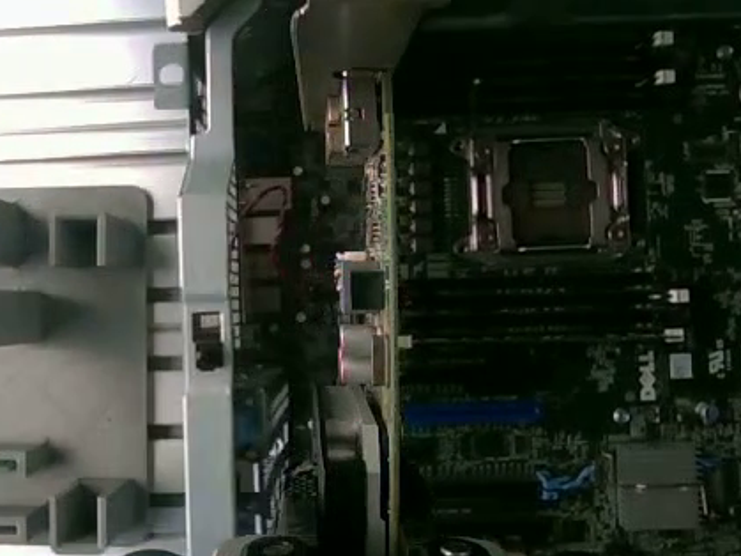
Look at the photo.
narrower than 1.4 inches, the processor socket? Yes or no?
No.
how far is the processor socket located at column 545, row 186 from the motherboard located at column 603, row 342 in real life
3.5 inches.
